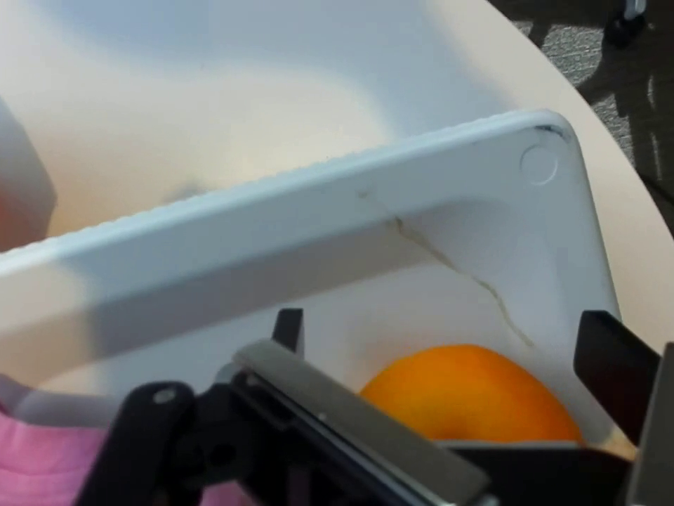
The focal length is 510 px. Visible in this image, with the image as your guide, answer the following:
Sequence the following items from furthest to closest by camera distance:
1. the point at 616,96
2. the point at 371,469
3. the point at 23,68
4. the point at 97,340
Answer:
the point at 616,96 → the point at 23,68 → the point at 97,340 → the point at 371,469

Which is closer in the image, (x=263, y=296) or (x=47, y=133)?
(x=263, y=296)

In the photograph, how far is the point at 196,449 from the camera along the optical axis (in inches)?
4.17

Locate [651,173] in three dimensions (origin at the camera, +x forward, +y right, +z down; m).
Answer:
(1.126, 0.695, -0.176)

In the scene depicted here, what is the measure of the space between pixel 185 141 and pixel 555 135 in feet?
0.739

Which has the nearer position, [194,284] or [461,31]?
[194,284]

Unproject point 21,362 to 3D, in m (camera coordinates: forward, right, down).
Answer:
(0.176, -0.107, 0.037)

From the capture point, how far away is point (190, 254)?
0.581 ft

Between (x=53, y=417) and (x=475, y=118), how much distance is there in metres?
0.284

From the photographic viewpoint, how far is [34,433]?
0.167m

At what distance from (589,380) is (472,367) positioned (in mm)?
43

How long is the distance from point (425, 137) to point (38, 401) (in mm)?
165

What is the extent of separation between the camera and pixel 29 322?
174 mm

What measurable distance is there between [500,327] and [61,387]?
0.526 feet

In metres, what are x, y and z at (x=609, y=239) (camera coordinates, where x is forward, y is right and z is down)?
(0.347, 0.185, -0.009)

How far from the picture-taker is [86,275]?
0.173 m

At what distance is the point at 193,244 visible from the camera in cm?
17.7

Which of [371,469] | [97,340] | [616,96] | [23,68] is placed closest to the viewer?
[371,469]

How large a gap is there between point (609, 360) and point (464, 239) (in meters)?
0.065

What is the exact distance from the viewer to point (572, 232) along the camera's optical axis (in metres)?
0.194

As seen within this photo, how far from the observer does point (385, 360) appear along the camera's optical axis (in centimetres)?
19.4

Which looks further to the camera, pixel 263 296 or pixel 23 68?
pixel 23 68

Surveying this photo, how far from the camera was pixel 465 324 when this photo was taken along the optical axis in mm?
195
